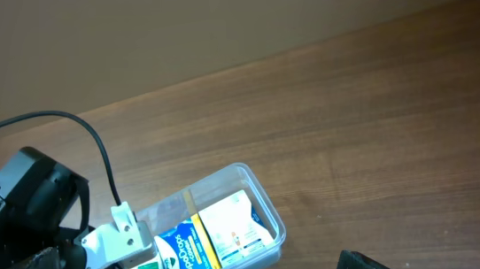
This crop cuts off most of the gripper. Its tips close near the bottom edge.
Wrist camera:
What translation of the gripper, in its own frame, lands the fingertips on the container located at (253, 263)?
About 62 mm to the right, 219 mm down and 220 mm forward.
